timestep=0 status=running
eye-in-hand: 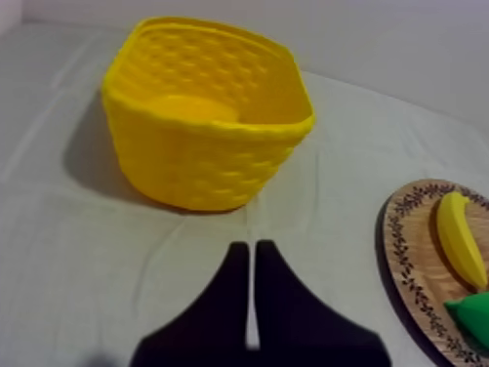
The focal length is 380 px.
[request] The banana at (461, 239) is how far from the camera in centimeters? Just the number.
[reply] 39.0
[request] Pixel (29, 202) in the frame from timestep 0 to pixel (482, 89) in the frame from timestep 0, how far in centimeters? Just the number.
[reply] 87.2
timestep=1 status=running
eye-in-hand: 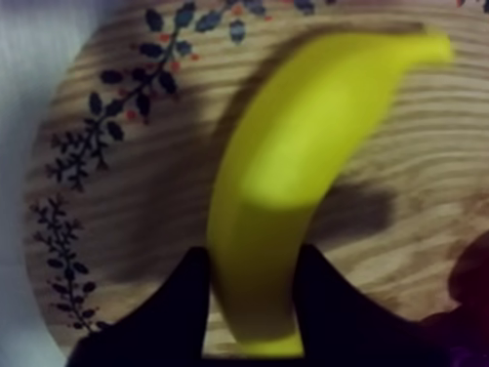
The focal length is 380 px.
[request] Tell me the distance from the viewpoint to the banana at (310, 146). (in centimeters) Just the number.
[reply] 10.7
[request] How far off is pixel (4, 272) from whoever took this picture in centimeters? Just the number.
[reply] 16.6
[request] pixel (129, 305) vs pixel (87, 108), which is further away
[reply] pixel (129, 305)
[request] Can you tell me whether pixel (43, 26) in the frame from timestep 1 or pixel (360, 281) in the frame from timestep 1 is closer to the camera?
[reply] pixel (43, 26) in the frame from timestep 1
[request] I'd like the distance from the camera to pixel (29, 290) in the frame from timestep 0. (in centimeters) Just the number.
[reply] 26.4
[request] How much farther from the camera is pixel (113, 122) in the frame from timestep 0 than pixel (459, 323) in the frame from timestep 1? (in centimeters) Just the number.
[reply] 14.1
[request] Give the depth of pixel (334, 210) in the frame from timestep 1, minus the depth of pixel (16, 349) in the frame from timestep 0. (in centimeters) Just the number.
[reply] -6.7
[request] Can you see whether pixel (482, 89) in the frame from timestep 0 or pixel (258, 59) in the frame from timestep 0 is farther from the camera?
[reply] pixel (482, 89) in the frame from timestep 0
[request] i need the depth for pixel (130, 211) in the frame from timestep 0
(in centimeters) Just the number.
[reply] 35.6
